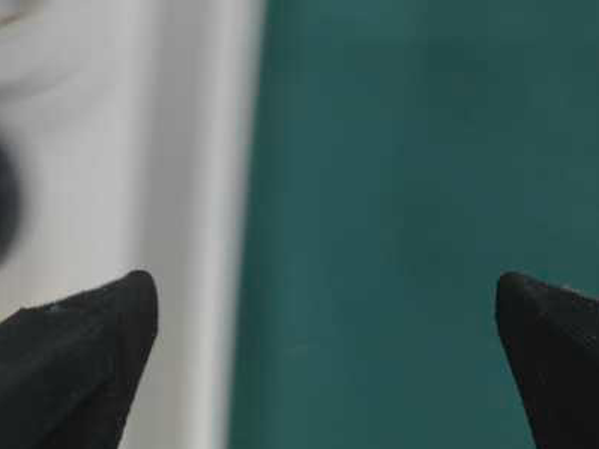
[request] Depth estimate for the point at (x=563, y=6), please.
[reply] 347 mm
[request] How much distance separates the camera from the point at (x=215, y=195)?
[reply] 312 mm
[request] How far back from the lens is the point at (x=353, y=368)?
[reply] 348 mm
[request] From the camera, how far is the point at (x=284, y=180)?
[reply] 352 mm
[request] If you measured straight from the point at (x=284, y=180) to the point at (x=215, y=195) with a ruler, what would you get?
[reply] 46 mm
